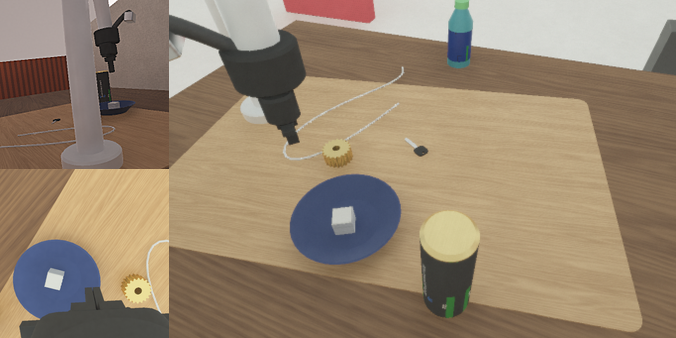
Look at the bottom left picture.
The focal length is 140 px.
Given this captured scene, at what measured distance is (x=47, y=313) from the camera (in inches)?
10.04

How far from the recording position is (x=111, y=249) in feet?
0.842

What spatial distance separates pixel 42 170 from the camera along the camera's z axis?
230mm

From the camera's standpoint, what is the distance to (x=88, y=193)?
0.238 meters

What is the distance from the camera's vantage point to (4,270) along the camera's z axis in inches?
10.15

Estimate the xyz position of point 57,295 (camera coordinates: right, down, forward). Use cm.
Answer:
(-5.0, 7.8, 26.4)

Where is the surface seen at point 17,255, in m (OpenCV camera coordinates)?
(-0.122, 0.004, 0.254)

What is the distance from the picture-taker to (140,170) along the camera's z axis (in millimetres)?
235

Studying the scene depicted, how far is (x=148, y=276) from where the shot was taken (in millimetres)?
265

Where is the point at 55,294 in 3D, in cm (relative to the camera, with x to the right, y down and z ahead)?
(-5.4, 7.7, 26.4)

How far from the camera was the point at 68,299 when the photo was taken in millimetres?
266

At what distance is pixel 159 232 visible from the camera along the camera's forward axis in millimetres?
255
